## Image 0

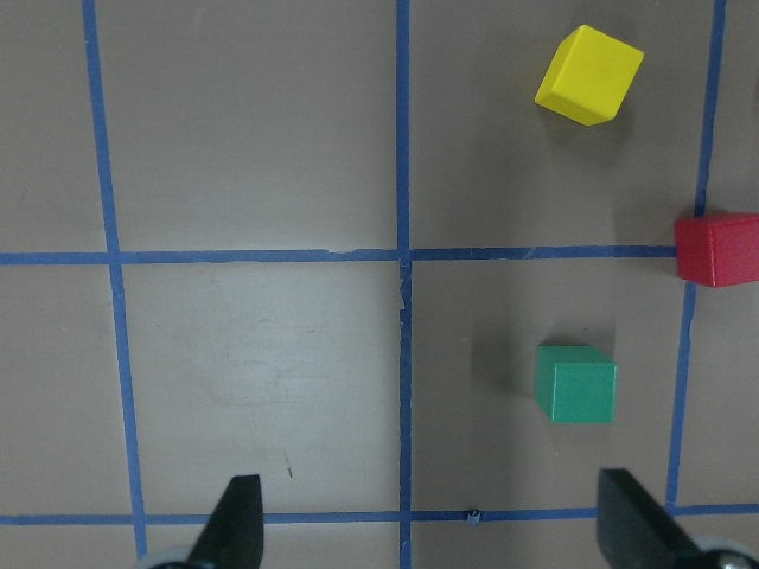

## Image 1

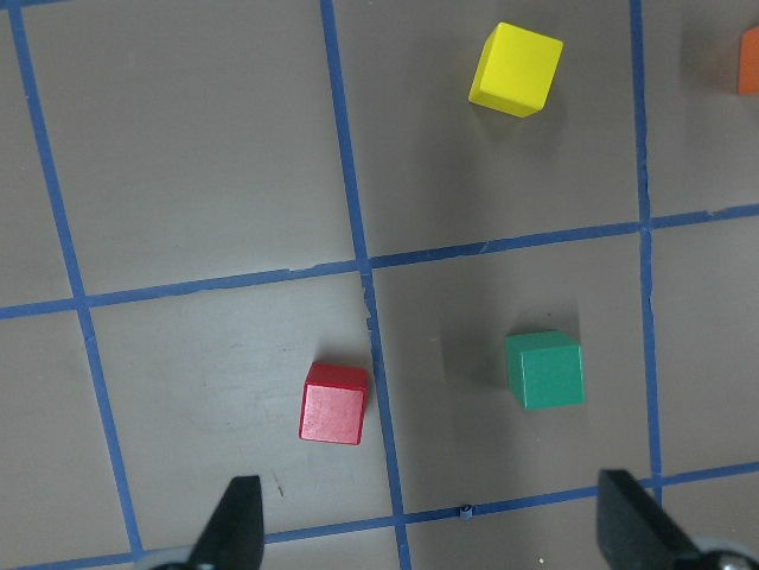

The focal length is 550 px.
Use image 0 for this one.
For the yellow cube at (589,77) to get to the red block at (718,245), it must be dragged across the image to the right.
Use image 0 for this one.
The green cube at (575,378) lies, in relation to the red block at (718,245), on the left side of it in the image.
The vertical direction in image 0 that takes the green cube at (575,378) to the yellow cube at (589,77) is up.
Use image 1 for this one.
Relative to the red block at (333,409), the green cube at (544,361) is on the right in the image.
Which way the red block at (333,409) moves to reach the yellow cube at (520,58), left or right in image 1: right.
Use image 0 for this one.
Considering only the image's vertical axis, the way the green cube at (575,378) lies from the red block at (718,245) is down.
